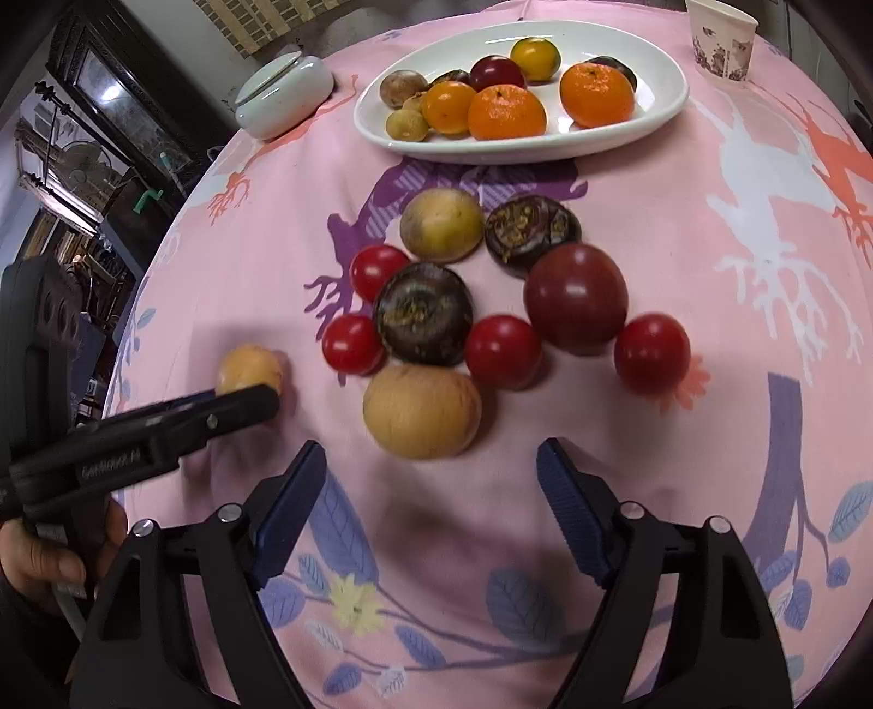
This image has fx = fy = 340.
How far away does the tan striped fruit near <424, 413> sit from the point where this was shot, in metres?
0.103 metres.

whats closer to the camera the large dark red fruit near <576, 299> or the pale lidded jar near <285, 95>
The large dark red fruit.

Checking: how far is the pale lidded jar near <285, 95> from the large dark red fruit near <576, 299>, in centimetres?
40.5 centimetres.

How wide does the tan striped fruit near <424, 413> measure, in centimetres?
4.1 centimetres.

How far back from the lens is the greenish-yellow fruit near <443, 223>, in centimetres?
14.2 centimetres.

